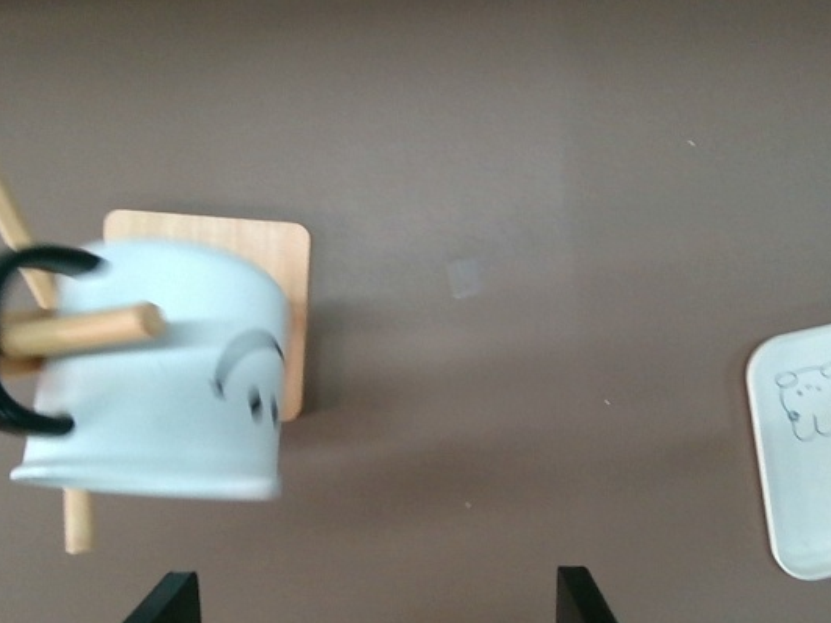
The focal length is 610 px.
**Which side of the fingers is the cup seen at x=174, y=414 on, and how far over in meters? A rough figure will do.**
Left by 0.07 m

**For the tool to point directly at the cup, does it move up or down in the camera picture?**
Up

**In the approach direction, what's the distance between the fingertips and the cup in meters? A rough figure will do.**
0.03 m

